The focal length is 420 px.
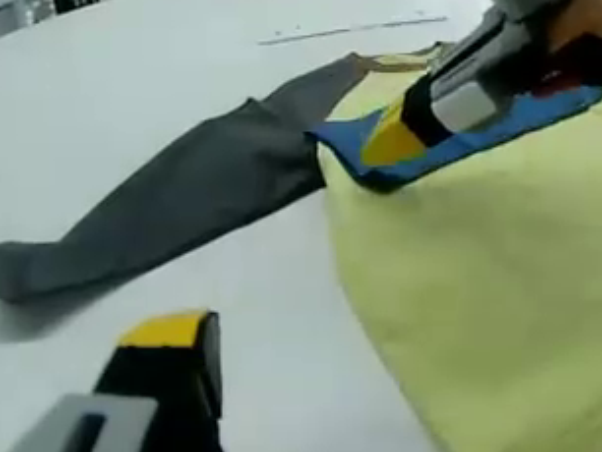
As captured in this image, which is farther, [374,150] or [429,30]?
[429,30]

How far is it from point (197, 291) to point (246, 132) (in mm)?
163

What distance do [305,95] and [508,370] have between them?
31.2 cm

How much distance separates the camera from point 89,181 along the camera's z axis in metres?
0.34

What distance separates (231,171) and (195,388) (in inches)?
9.63

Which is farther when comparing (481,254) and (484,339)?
(481,254)

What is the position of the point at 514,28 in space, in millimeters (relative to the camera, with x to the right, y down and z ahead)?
(102, -98, 169)

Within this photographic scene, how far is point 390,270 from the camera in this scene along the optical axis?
0.23 metres

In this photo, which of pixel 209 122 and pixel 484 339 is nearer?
pixel 484 339

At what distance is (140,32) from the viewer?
0.65 meters

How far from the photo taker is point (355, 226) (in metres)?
0.26

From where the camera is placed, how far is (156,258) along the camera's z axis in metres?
0.26

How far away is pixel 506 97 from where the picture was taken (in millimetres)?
185

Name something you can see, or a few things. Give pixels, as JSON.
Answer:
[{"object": "white table", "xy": [14, 114]}]

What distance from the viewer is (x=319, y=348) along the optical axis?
8.16 inches

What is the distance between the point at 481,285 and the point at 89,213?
28.6 centimetres

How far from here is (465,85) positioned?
18.6cm

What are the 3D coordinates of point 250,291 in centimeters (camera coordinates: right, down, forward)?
(-3.0, 3.8, 24.0)
